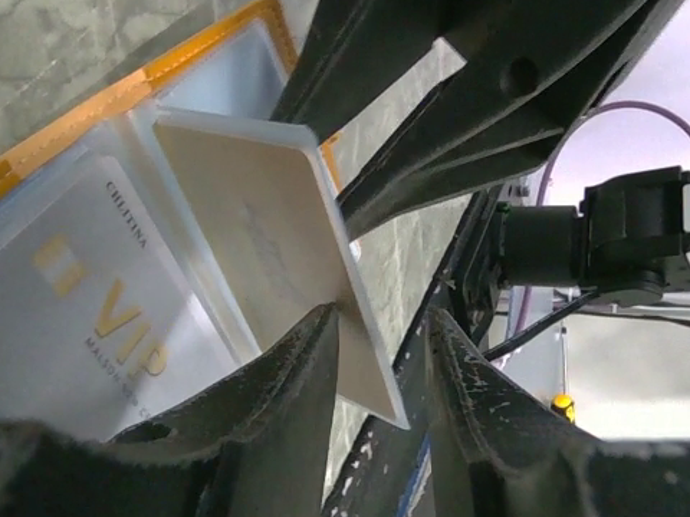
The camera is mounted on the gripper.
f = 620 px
(1) For this image, determine the depth of the pale credit card located at (260, 241).
Solution: Roughly 15.6 cm.
(2) Checking: how far is the point at (687, 486) from my camera right now?
Solution: Roughly 3.1 cm.
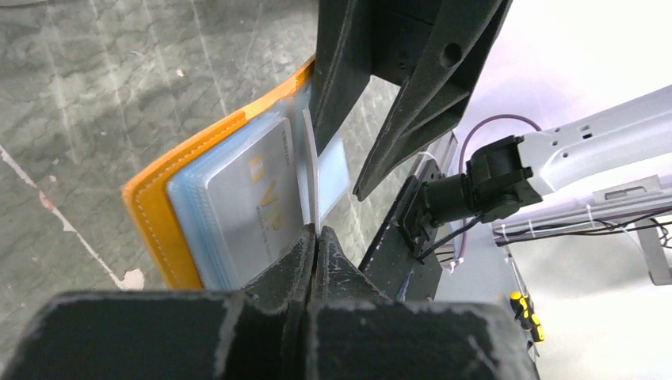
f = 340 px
(3) For this image, determine the depth of the point at (271, 68).
Solution: Roughly 32.1 cm.
(4) Checking: how far is the point at (74, 237) from my camera right now?
Solution: Roughly 16.7 cm.
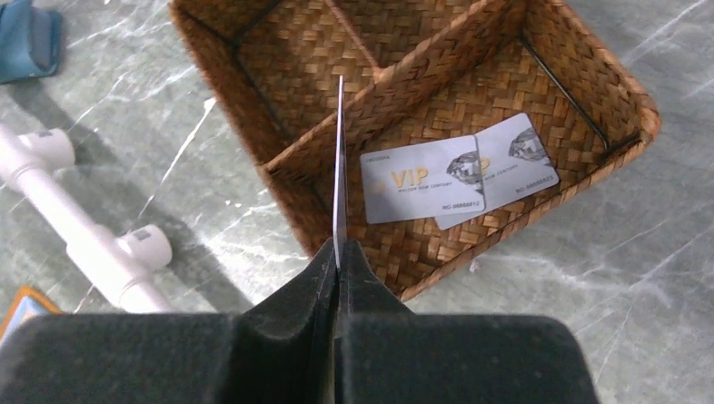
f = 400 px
(5) For this image, determine the depth of the point at (38, 168).
Solution: Roughly 33.9 cm.
(6) Checking: how far is the woven basket located at (601, 72) from my camera right now?
Solution: Roughly 20.5 cm.
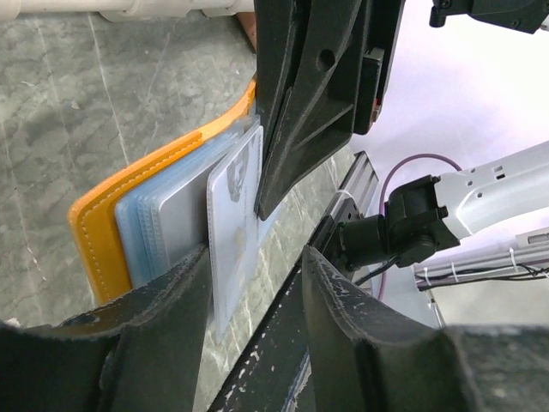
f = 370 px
(7) For this image, determine the depth of the point at (185, 363).
Solution: Roughly 9.3 cm.
(8) Checking: how far is the point at (284, 121) from my camera right now?
Solution: Roughly 17.7 cm.
